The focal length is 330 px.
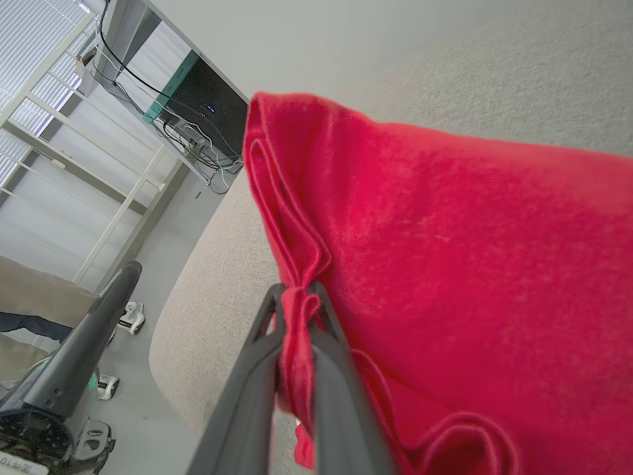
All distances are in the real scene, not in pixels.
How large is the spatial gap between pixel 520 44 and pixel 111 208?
248.2 cm

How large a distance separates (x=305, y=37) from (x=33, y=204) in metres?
2.13

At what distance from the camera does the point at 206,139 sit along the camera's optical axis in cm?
157.0

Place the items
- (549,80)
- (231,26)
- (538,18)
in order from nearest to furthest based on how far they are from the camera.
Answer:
(549,80)
(538,18)
(231,26)

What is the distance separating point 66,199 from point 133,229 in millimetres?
447

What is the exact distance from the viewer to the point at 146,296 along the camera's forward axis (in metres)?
1.70

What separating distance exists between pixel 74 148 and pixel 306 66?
75.65 inches

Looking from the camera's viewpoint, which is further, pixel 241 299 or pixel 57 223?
pixel 57 223

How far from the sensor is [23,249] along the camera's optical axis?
191.6cm

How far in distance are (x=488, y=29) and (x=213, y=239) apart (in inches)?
16.15

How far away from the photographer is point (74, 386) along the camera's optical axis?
0.478ft

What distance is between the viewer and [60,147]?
1964mm

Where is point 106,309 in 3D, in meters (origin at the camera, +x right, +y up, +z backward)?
(-0.127, -0.043, -0.183)

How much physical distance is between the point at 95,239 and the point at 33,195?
43.6cm

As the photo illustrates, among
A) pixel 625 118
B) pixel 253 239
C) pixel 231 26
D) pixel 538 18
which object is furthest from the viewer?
pixel 231 26

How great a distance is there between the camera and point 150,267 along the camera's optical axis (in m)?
1.91

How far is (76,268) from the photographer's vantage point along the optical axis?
2100 mm

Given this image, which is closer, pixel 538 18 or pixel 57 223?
pixel 538 18

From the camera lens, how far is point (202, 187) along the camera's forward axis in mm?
2010

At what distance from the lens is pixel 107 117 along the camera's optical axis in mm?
2085

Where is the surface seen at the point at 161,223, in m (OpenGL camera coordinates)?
(-1.100, 0.097, -2.235)

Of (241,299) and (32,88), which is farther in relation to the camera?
(32,88)

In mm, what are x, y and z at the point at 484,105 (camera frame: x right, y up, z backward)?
(123, 96, -254)
